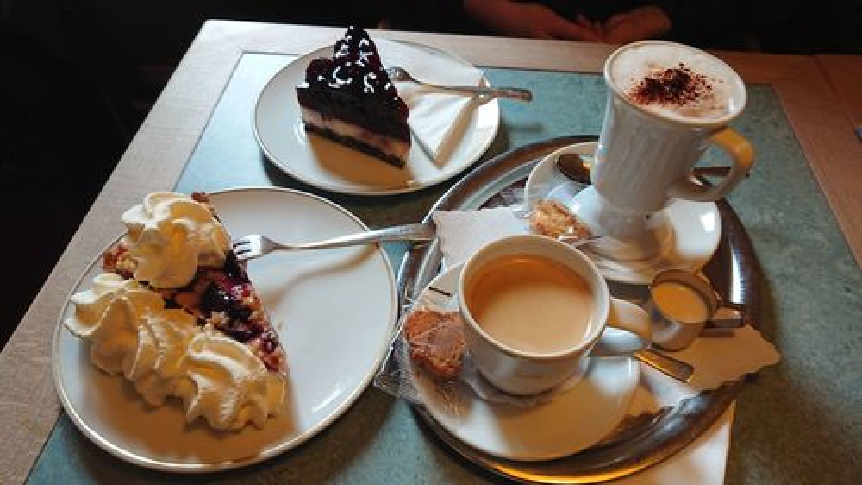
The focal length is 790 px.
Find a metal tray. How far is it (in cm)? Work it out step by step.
Position in the image: (637, 430)
Opposite edges: (468, 175), (674, 451)
Span in the image = sqrt((674 - 468)^2 + (451 - 175)^2) = 344 px
Actual span ≈ 19.5 cm
Distance from the camera = focal length * actual span / span in the image = 790 * 19.5 / 344 = 44.8 cm
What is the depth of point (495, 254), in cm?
45.3
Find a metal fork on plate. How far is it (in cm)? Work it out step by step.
Position in the image: (357, 239)
Opposite edges: (233, 249), (435, 232)
Span in the image = sqrt((435 - 233)^2 + (249 - 232)^2) = 203 px
Actual span ≈ 13.3 cm
Distance from the camera = focal length * actual span / span in the image = 790 * 13.3 / 203 = 51.8 cm
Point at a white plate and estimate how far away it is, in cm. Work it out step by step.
Position in the image: (306, 320)
Opposite edges: (102, 447), (385, 254)
Span in the image = sqrt((385 - 102)^2 + (447 - 254)^2) = 343 px
Actual span ≈ 20.4 cm
Distance from the camera = focal length * actual span / span in the image = 790 * 20.4 / 343 = 47.0 cm
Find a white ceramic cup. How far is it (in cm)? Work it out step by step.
Position in the image: (659, 140)
Opposite edges: (611, 256), (699, 50)
Span in the image = sqrt((699 - 611)^2 + (256 - 50)^2) = 224 px
Actual span ≈ 13.1 cm
Distance from the camera = focal length * actual span / span in the image = 790 * 13.1 / 224 = 46.2 cm
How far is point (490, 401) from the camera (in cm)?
44.0
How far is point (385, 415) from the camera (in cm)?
45.7
